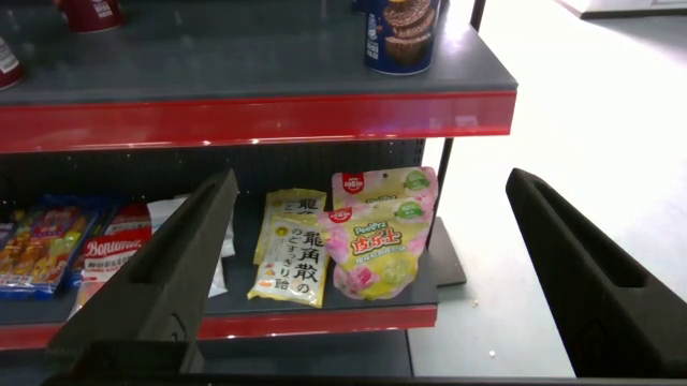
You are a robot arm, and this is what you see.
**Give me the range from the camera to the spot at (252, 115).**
Roughly 31.1 centimetres.

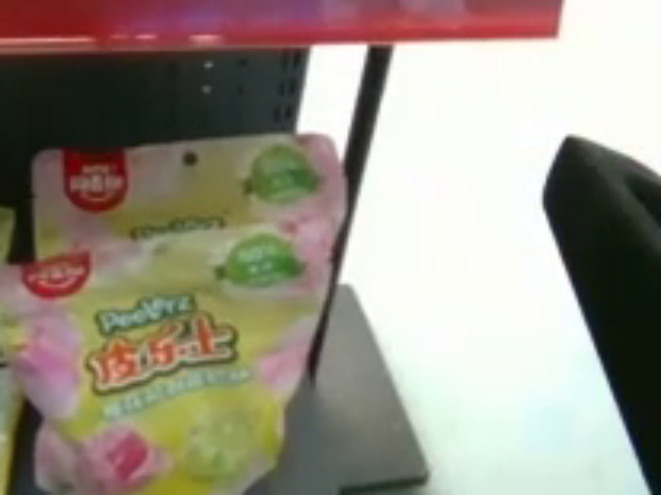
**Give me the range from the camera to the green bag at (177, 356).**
Roughly 57.0 centimetres.

